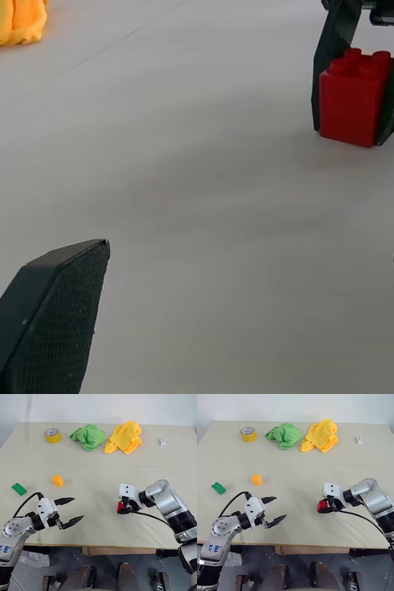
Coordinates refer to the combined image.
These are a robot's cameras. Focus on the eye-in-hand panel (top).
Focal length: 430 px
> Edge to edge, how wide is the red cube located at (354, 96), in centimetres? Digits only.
3.3
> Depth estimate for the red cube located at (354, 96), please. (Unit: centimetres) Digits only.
22.3
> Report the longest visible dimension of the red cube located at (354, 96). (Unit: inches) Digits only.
1.9
